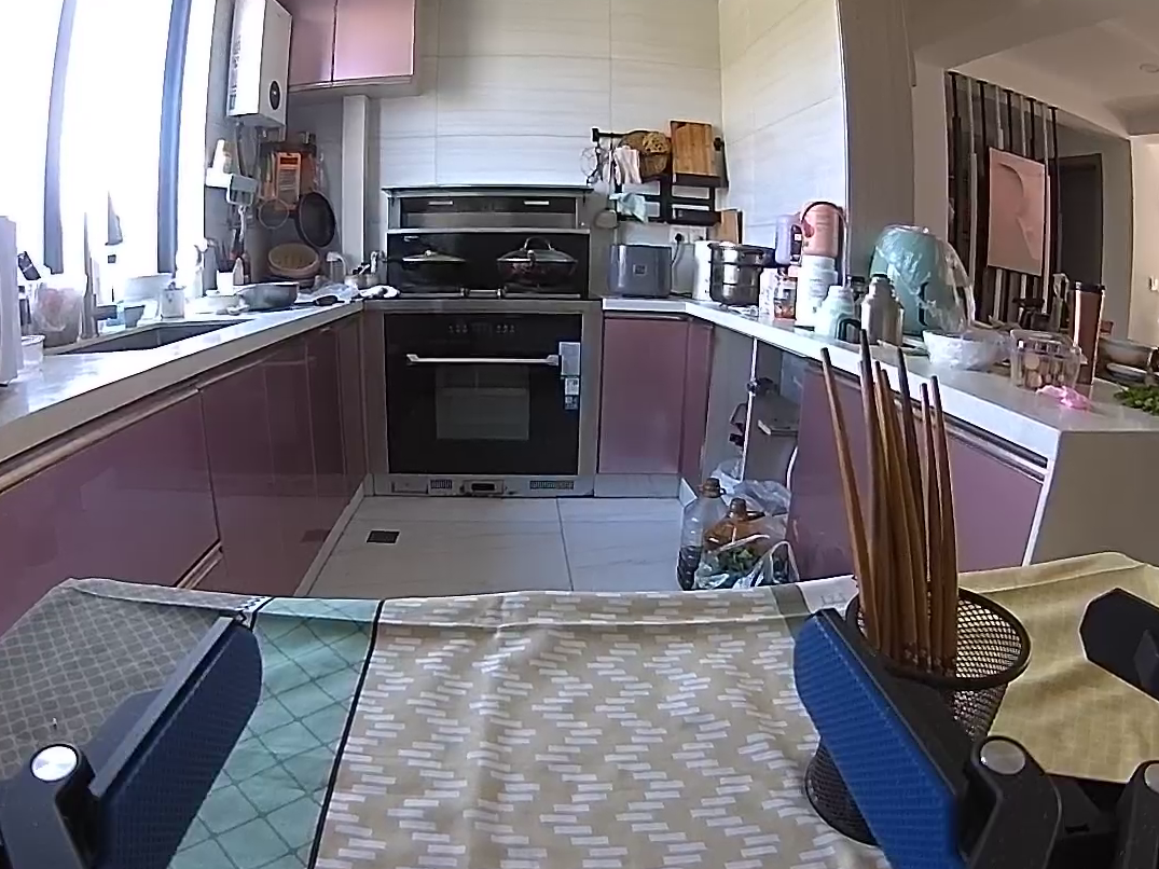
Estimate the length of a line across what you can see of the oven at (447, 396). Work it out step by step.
Actual size ≈ 87.0 cm
Opposite edges: (368, 395), (596, 398)
Apparent size = sqrt((596 - 368)^2 + (398 - 395)^2) = 228 px
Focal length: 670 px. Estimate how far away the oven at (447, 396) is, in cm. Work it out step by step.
Depth = focal length * actual size / apparent size = 670 * 87.0 / 228 = 255.7 cm
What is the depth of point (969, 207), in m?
2.922
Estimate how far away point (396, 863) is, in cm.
23.1
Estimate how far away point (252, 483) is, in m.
1.401
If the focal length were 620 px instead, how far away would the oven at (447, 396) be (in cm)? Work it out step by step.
Depth = focal length * actual size / apparent size = 620 * 87.0 / 228 = 236.6 cm
